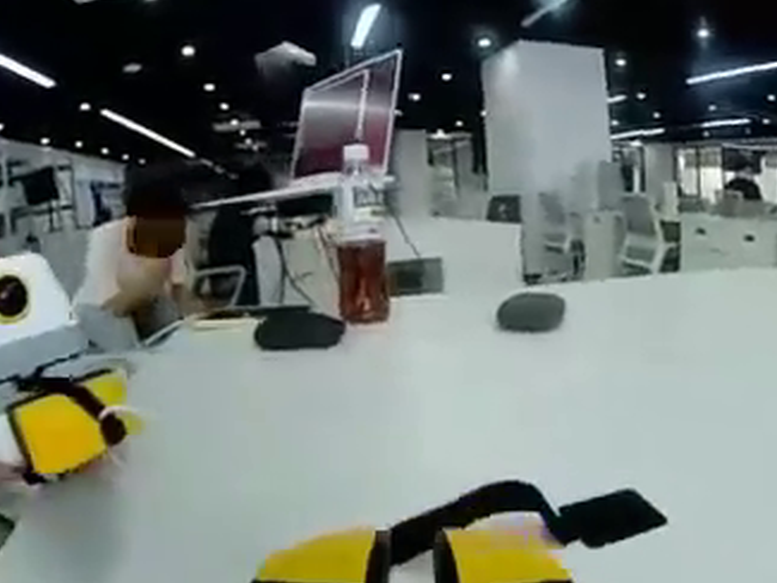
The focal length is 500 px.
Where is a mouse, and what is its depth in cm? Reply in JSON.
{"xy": [527, 309], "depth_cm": 56.0}
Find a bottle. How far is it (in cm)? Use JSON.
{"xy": [362, 247], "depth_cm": 58.9}
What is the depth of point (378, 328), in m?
0.576
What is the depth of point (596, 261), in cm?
381.7
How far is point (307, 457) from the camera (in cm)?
29.0
